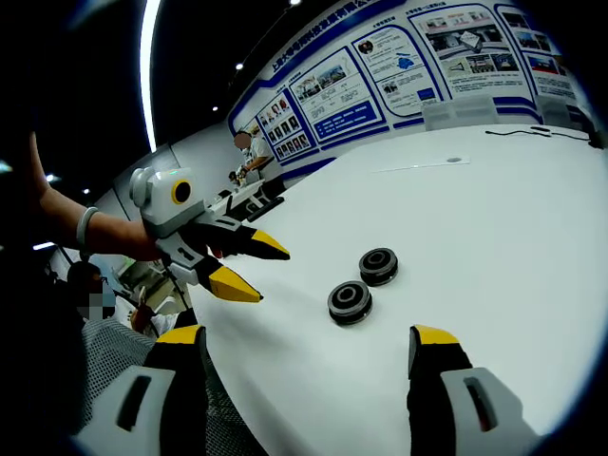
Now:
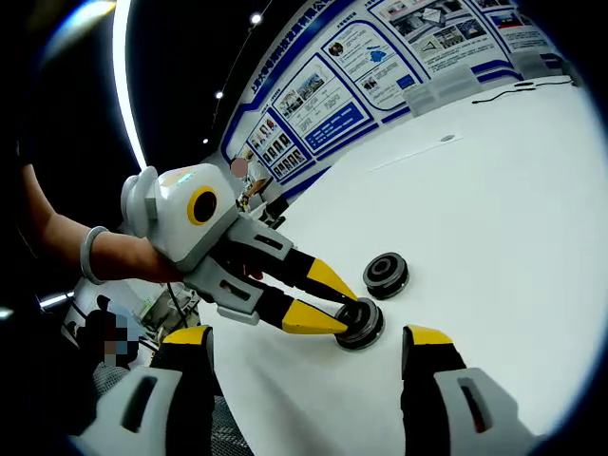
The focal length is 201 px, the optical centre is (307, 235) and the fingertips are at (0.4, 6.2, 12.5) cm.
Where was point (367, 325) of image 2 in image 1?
[358, 304]
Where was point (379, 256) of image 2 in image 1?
[375, 250]
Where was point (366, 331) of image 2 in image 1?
[356, 309]
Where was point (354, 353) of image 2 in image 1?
[344, 328]
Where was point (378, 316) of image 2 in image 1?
[368, 299]
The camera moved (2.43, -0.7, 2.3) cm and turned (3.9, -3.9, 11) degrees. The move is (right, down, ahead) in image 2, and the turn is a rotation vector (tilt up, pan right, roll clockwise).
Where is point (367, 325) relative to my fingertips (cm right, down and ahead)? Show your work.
Same point in image 1: (358, 304)
Lens distortion: small
With the camera's turn undone = (358, 304) rotated by (-3.9, 3.9, -11) degrees = (389, 308)
Disparity in x = 389 − 367 = 22 px
Pixels from centre = 389 − 307 = 82 px
Depth = (focal length × move right − pixels from centre × move ahead) / disparity = (201 × 2.43 − 82 × 2.3) / 22 = (488.43 − 188.6) / 22 = 299.83 / 22 = 13.6 cm
Right of the camera ≈ 4.5 cm
Down from the camera ≈ 6.8 cm
From the fingertips = (right, down, depth) − fingertips = (4.5, 6.8, 13.6) − (0.4, 6.2, 12.5) = (4.1, 0.6, 1.1) cm
Is that point where the fingertips would close? maybe
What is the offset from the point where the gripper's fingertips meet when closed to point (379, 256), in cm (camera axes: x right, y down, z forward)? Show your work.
Same point in image 1: (375, 250)
Lens distortion: small
With the camera's turn undone = (375, 250) rotated by (-3.9, 3.9, -11) degrees = (394, 249)
Disparity in x = 394 − 379 = 15 px
Pixels from centre = 394 − 307 = 87 px
Depth = (focal length × move right − pixels from centre × move ahead) / disparity = (201 × 2.43 − 87 × 2.3) / 15 = (488.43 − 200.1) / 15 = 288.33 / 15 = 19.2 cm
Right of the camera ≈ 7.2 cm
Down from the camera ≈ 2.2 cm
From the fingertips = (right, down, depth) − fingertips = (7.2, 2.2, 19.2) − (0.4, 6.2, 12.5) = (6.8, -4.0, 6.7) cm
Is that point where the fingertips would close? no
